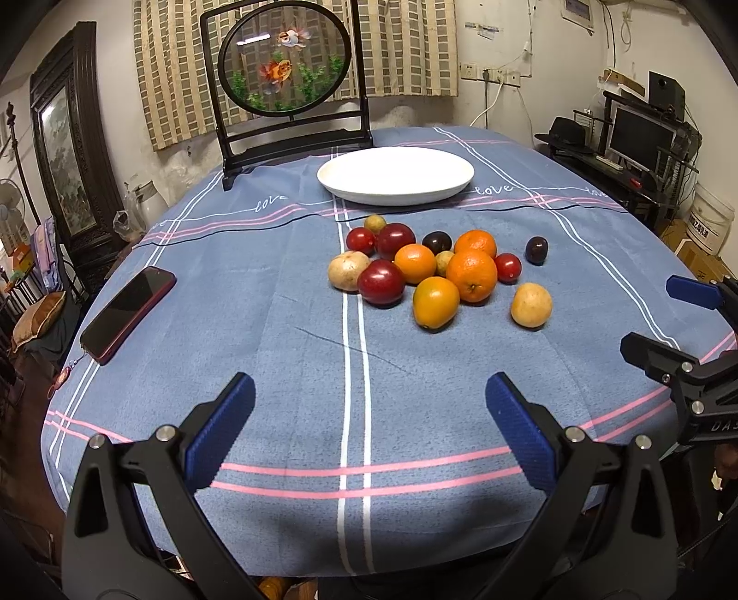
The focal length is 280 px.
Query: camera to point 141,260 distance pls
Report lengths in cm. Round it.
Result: Approximately 34 cm
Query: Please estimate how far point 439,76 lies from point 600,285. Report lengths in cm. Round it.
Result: Approximately 114 cm
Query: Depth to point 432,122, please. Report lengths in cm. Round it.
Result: Approximately 116 cm
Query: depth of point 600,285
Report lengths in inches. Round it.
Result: Approximately 9 in
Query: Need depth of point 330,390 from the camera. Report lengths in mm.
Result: Approximately 188 mm
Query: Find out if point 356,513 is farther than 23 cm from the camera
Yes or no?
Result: No
